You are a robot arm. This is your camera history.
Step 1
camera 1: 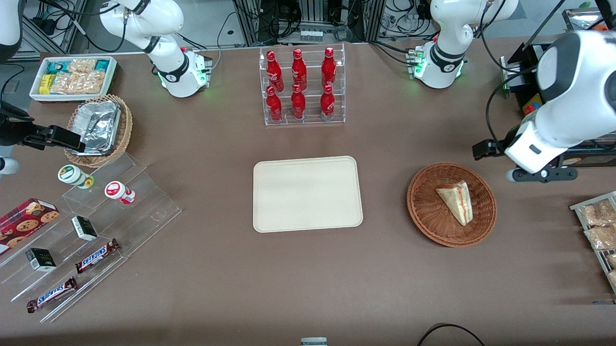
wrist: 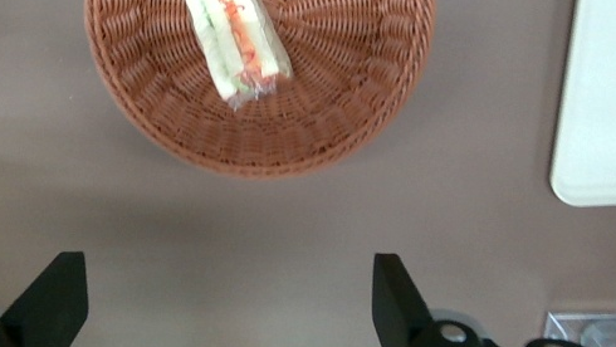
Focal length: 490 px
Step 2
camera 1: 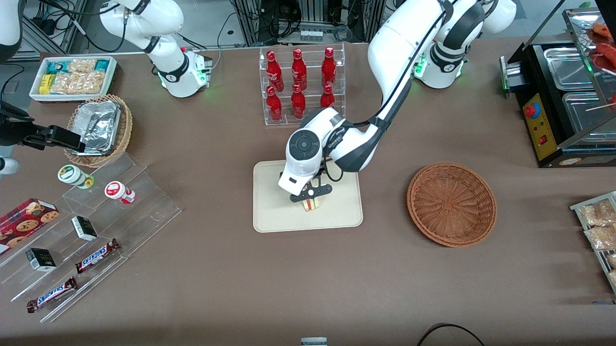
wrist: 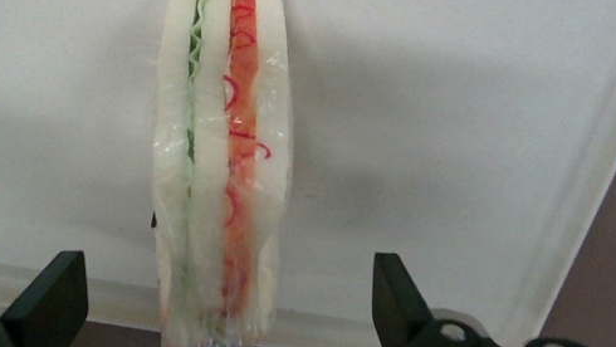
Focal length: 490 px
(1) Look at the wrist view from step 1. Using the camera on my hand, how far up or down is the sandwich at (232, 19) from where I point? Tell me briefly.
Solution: Estimate: 8 cm up.
